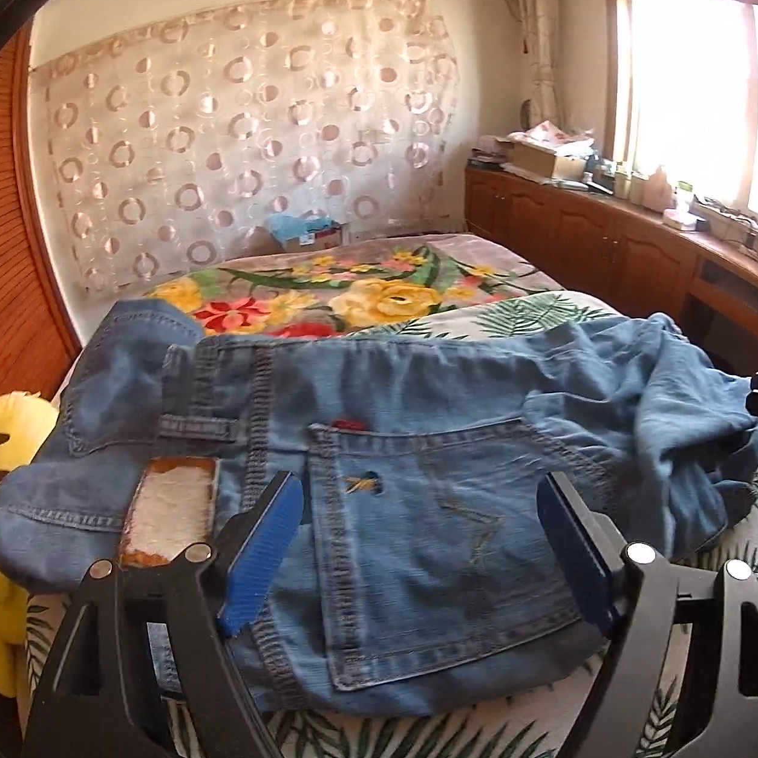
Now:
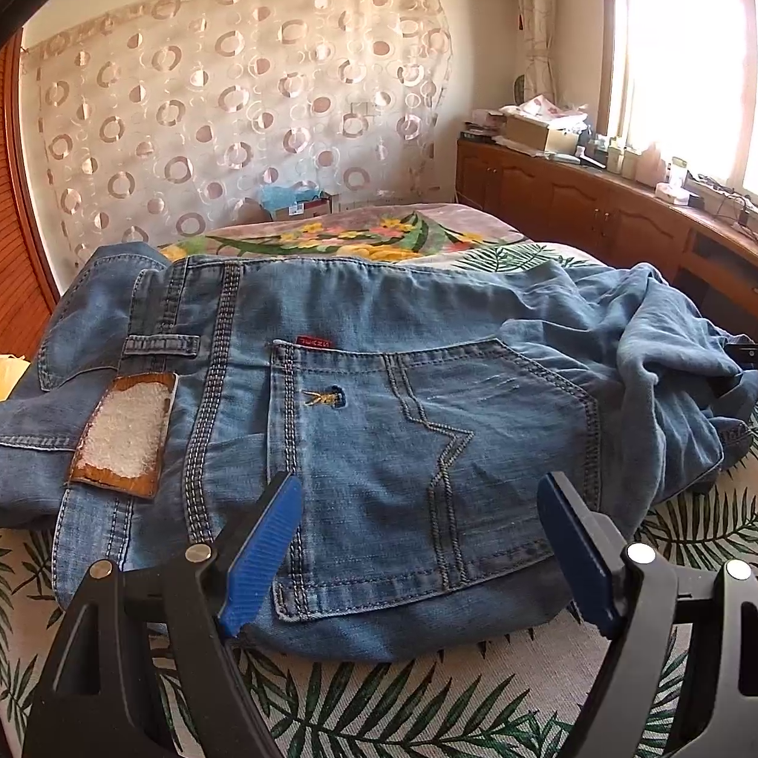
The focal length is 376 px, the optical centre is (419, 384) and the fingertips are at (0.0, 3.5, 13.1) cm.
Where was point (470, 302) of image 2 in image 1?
[495, 374]
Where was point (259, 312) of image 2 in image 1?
[295, 396]
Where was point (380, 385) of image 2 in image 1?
[414, 468]
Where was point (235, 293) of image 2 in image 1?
[269, 377]
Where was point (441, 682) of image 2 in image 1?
[474, 728]
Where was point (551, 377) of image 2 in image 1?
[572, 456]
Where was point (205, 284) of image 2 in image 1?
[238, 365]
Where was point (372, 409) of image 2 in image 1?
[408, 494]
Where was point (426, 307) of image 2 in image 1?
[453, 382]
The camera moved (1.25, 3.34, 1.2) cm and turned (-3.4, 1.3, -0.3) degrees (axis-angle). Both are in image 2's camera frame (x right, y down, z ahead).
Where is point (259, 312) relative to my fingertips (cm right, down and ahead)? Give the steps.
In image 1: (295, 396)
Lens distortion: too large to triangulate
Estimated depth ≈ 18.5 cm
Right of the camera ≈ -8.5 cm
Down from the camera ≈ -3.9 cm
From the fingertips = (right, down, depth) - fingertips = (-8.5, -3.9, 18.5) - (0.0, 3.5, 13.1) = (-8.5, -7.4, 5.4) cm
Would closing now pinch that exact spot? no
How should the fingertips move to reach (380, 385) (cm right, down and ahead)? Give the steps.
In image 1: (414, 468)
Lens distortion: small
With the camera's turn undone = (414, 468) rotated by (3.4, -1.3, 0.3) degrees = (405, 445)
Disparity in y = 445 - 385 = 60 px
Pixels from centre = 445 - 384 = 61 px
Depth = (focal length · move down - pixels from centre · move ahead) / disparity = (376 · 3.34 - 61 · 1.2) / 60 = (1255.84 - 73.2) / 60 = 1182.64 / 60 = 19.7 cm
Right of the camera = (x - centre x) · depth / focal length = (380 - 419) · 19.7 / 376 = -2.0 cm
Down from the camera = (y - centre y) · depth / focal length = (385 - 384) · 19.7 / 376 = 0.1 cm
From the fingertips = (right, down, depth) - fingertips = (-2.0, 0.1, 19.7) - (0.0, 3.5, 13.1) = (-2.0, -3.4, 6.6) cm
Would closing now pinch that exact spot? no
